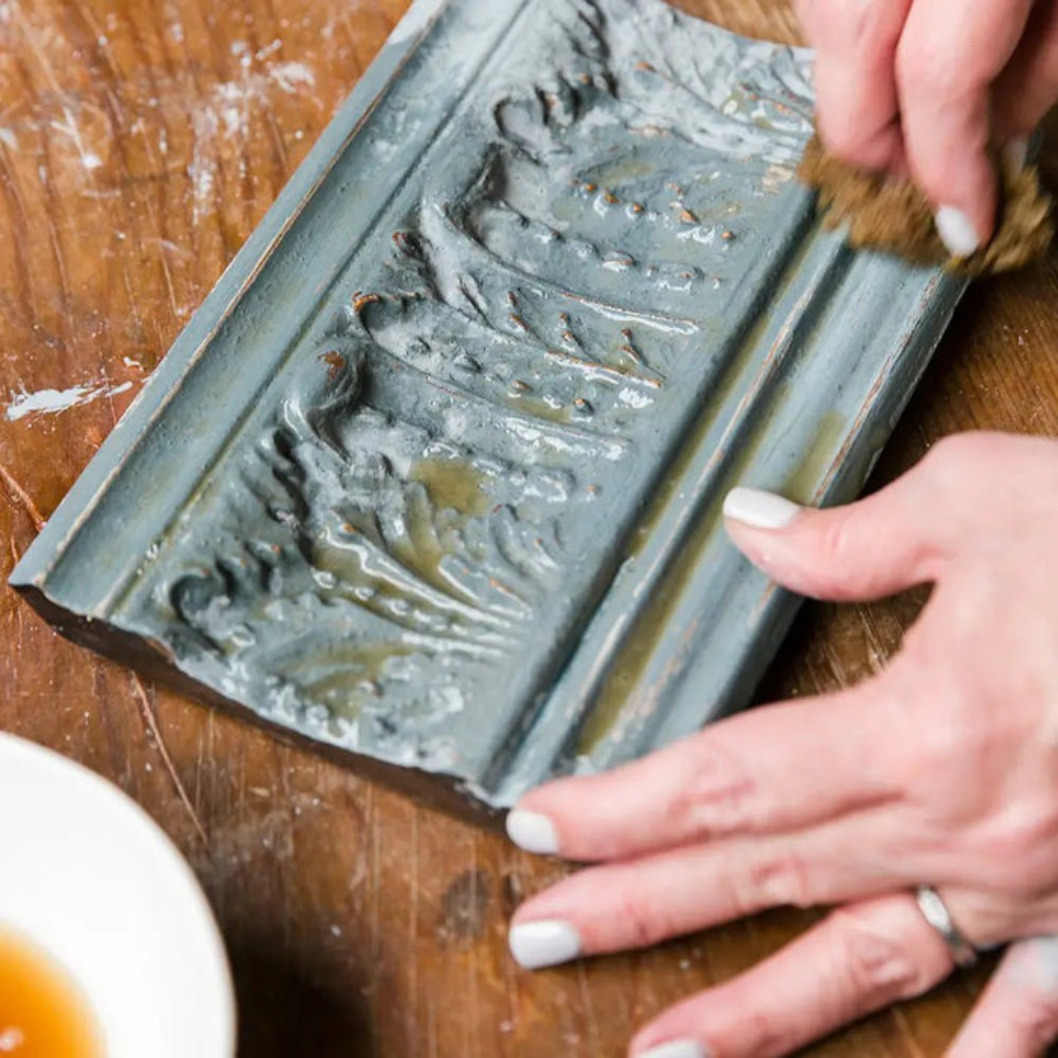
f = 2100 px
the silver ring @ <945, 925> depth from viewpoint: 39.8 cm
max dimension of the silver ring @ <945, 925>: 1.8 cm
